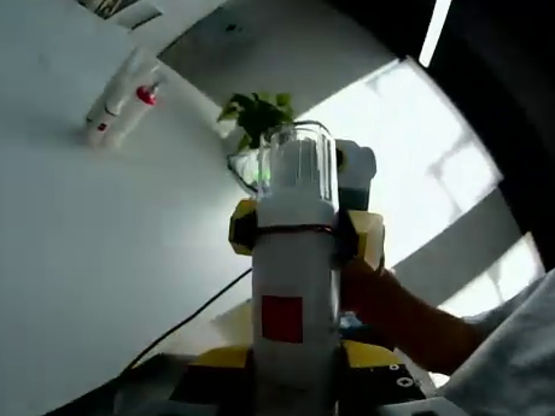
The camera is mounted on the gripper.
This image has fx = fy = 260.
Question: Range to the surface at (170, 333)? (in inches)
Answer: Roughly 11.4 in

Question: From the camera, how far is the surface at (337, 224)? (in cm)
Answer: Roughly 10.0 cm

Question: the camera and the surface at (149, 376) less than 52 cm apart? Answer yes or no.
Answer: Yes

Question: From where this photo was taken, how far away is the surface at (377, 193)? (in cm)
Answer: Roughly 233.0 cm

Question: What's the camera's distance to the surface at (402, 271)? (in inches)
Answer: Roughly 87.0 in

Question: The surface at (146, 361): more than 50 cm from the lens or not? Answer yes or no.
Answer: No

